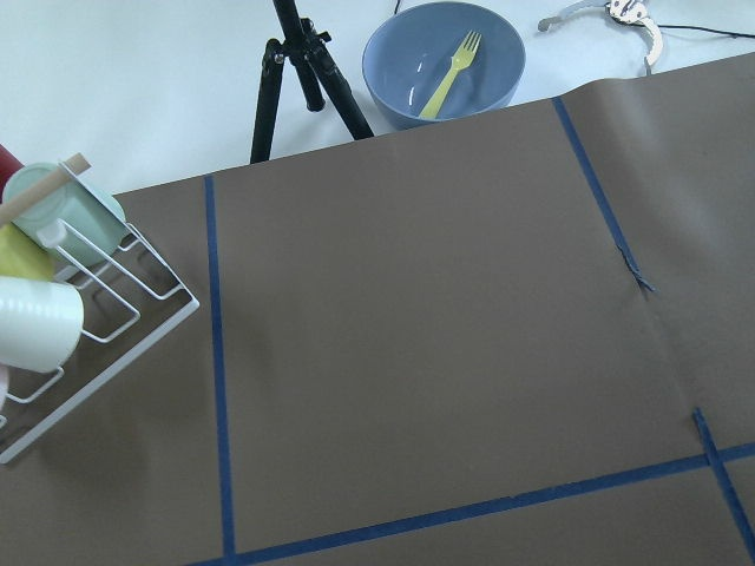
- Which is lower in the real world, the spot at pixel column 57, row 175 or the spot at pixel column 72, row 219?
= spot at pixel column 72, row 219
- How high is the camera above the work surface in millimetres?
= 485
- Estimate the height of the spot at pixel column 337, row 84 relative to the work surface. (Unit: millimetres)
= 39
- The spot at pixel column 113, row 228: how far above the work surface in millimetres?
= 92
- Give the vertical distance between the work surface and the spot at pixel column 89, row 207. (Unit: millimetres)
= 130
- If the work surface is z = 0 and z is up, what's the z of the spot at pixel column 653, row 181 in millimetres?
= 0
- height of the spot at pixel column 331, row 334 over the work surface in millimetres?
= 0
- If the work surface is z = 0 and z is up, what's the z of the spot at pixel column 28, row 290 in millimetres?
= 130
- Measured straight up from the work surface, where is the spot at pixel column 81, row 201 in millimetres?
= 140
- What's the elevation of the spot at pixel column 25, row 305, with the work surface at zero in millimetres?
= 131
